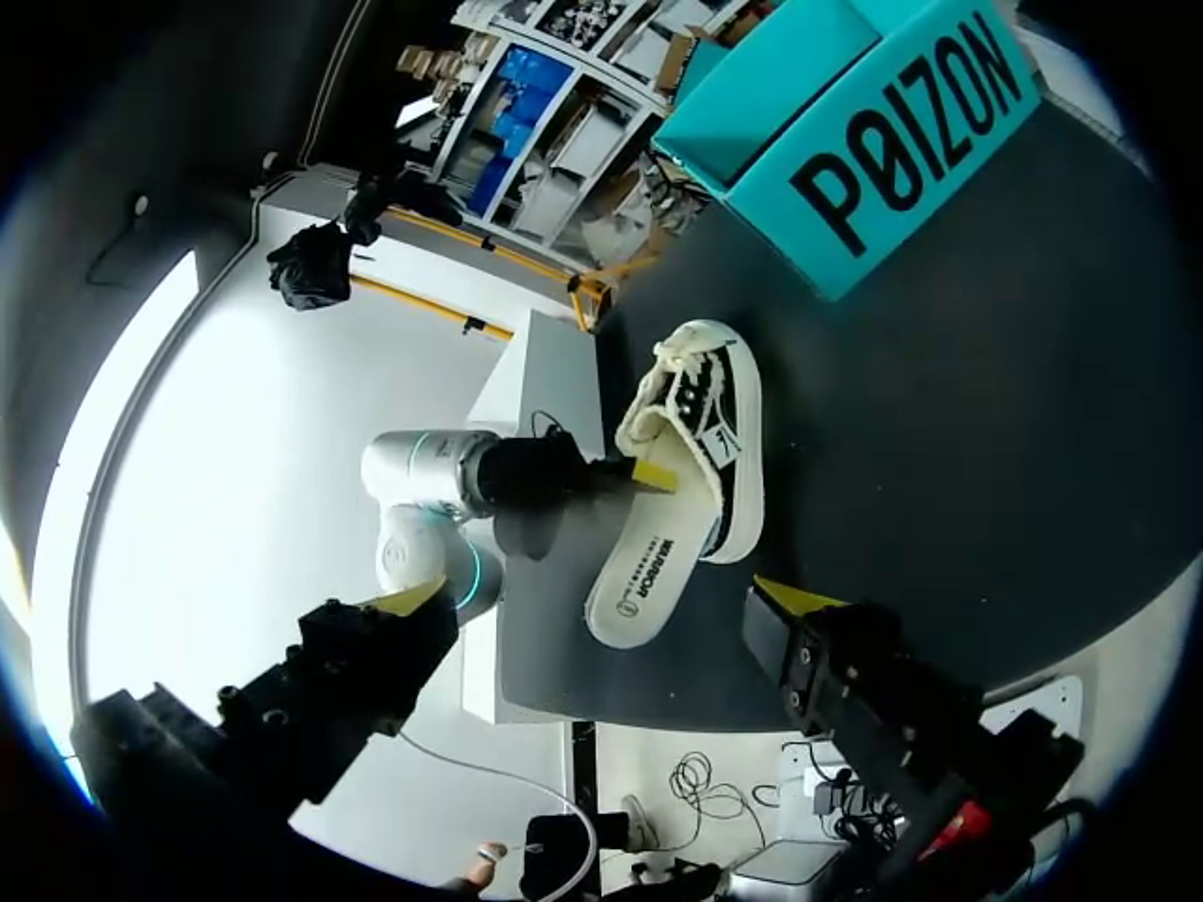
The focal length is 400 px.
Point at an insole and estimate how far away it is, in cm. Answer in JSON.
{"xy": [662, 544], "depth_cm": 30.7}
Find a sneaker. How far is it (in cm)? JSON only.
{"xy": [700, 389], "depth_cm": 33.9}
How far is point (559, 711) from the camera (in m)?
0.497
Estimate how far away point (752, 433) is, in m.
0.342
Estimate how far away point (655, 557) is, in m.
0.303
